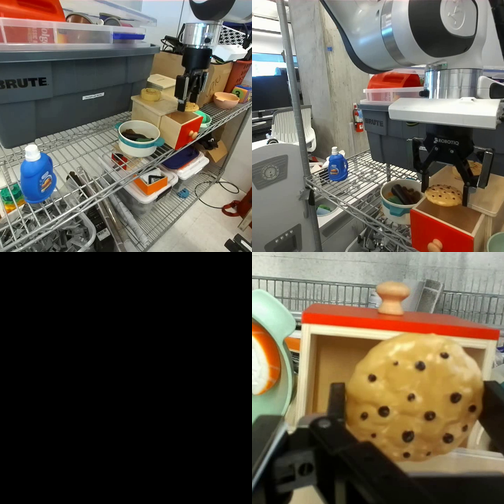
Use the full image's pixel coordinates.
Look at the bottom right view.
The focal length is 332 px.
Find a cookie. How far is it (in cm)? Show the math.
Location: (415, 402)
Opposite edges: (413, 460), (416, 333)
Span in pixels = √((416 − 413)² + (460 − 333)²) = 127 px
True span ≈ 6.4 cm
Depth = focal length × true span / span in pixels = 332 × 6.4 / 127 = 16.7 cm
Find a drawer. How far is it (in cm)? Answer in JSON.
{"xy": [348, 317], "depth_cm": 18.6}
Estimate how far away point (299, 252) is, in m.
0.93
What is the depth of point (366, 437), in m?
0.16
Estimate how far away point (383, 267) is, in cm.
94.6
